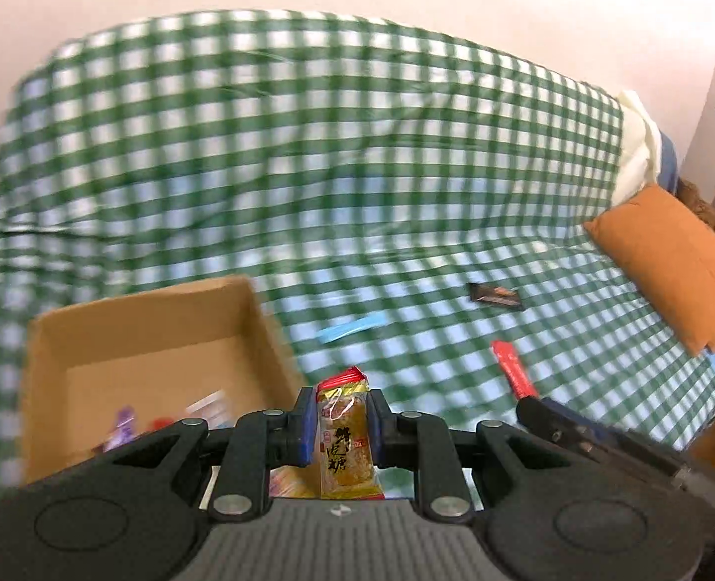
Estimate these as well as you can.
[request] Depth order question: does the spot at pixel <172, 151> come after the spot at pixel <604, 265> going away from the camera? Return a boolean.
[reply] false
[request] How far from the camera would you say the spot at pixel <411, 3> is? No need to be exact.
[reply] approx. 62 cm
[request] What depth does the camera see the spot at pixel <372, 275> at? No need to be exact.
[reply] approx. 67 cm
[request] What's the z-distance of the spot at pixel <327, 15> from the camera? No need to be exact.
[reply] approx. 51 cm
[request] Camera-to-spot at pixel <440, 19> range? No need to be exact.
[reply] approx. 64 cm
